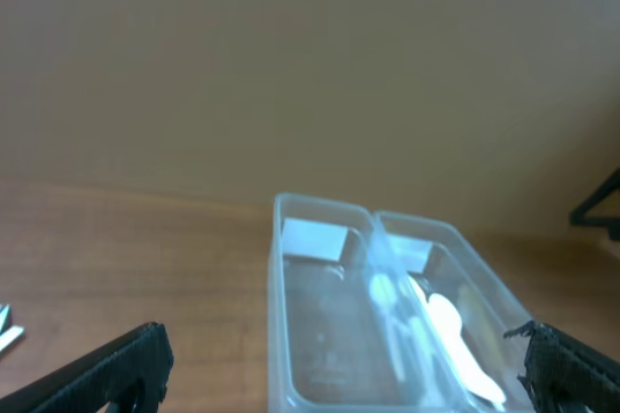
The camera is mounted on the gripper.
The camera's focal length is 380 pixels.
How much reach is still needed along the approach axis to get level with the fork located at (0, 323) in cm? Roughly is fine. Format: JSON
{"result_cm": 17}
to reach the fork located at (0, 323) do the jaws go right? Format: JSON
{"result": false}
